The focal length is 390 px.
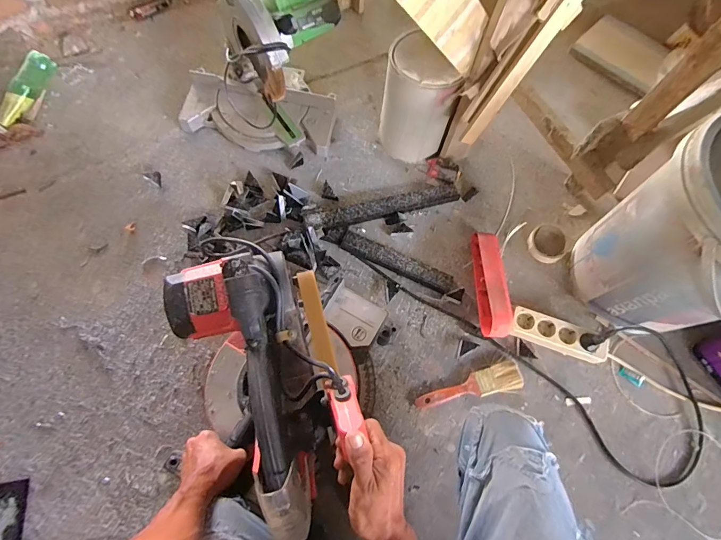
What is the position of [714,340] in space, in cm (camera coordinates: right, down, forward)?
(69.7, 14.0, 75.7)

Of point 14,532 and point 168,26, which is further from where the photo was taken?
point 168,26

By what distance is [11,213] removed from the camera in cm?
85.3

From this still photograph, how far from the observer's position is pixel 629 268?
27.55 inches

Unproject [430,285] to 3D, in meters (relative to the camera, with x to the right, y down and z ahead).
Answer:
(0.154, 0.034, 0.840)

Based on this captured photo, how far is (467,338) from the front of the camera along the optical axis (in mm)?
805

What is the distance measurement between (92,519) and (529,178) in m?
1.139

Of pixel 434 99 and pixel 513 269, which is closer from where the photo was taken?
pixel 434 99

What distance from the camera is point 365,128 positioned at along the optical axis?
1.000 meters

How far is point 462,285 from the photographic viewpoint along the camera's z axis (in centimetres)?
84.8

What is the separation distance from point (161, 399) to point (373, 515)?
0.518 metres

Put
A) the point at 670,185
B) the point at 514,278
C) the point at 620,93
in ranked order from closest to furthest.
the point at 670,185 < the point at 514,278 < the point at 620,93

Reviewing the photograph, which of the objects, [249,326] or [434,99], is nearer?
[249,326]

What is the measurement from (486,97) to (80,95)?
973 millimetres

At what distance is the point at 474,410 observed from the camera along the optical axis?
0.612m

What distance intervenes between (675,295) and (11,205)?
134.3cm

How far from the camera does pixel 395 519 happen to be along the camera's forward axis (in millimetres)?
407

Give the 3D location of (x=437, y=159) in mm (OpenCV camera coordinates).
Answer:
(188, -270, 942)

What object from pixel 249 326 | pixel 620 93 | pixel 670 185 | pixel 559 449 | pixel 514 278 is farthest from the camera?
pixel 620 93

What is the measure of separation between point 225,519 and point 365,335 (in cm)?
35.7

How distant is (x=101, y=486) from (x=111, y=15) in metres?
1.129

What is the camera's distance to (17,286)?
31.26 inches

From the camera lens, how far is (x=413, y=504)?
696 millimetres
